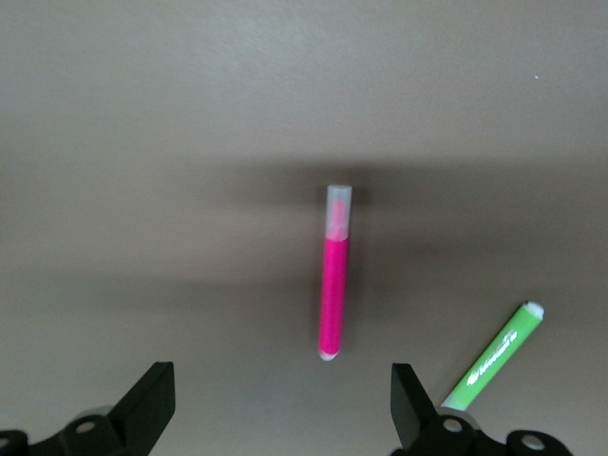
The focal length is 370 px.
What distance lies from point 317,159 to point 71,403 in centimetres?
29.1

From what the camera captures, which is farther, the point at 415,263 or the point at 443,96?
the point at 415,263

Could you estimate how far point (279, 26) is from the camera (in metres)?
0.218

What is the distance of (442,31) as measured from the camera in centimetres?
21.6

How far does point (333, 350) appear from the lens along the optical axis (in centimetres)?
27.9

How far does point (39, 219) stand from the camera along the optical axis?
0.851ft

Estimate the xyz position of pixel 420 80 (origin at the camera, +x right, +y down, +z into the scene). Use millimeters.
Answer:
(70, -93, 225)

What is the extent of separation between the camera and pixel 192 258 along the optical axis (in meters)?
0.266

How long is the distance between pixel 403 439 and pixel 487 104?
0.199m

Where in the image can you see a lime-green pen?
[495,357]

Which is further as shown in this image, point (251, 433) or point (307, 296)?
point (251, 433)

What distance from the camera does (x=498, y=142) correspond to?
9.27 inches

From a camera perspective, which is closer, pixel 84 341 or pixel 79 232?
pixel 79 232

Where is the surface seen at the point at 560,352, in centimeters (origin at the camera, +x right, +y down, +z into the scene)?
(19.7, 9.4, 28.3)

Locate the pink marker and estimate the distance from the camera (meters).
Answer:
[333, 285], 0.261 meters

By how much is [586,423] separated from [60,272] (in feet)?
1.429

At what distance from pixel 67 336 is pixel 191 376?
102mm

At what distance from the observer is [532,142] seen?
0.770 feet

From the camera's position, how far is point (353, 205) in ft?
0.825
